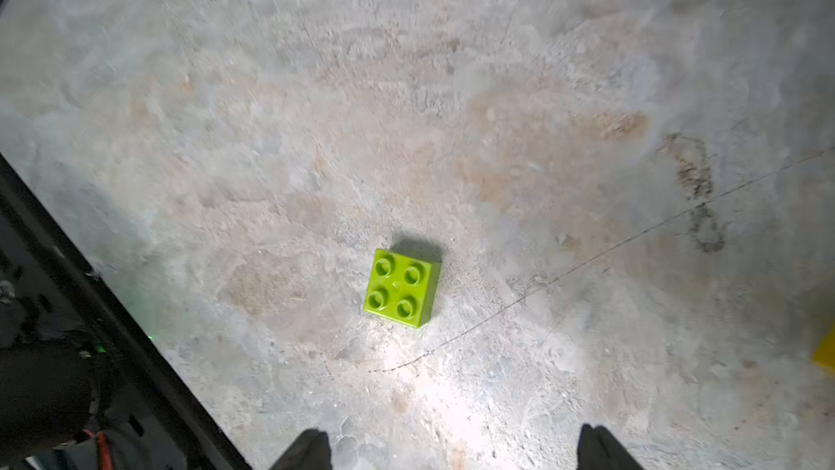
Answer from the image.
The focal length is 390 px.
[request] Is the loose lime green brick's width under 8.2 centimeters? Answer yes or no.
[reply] Yes.
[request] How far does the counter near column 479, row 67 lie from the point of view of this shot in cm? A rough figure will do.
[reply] Approximately 21 centimeters.
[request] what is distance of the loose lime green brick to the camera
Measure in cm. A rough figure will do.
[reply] Approximately 20 centimeters.
